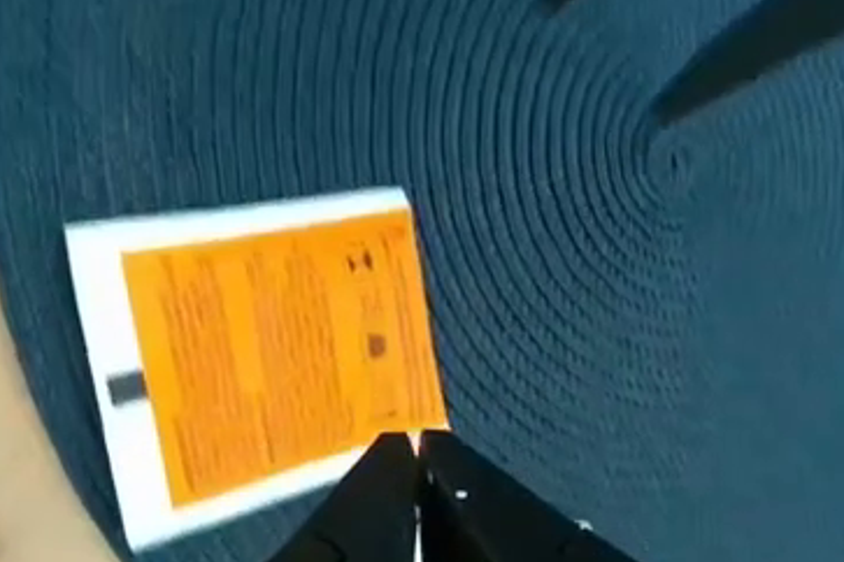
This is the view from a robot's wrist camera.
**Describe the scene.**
A flat white packet with a large orange printed panel lies on a round, dark blue mat with a spiral ribbed pattern. Dark gripper fingers reach in from the bottom edge, and another dark object pokes in at the top right. A bit of beige surface shows at the lower left.

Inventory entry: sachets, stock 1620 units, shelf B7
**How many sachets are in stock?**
There are 1620 units in stock.

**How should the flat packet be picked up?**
Gently, by one edge

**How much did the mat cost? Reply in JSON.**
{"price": null, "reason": "can't tell from the photo"}

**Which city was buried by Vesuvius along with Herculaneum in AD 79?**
Pompeii

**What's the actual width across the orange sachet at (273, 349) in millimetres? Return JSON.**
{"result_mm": 86}

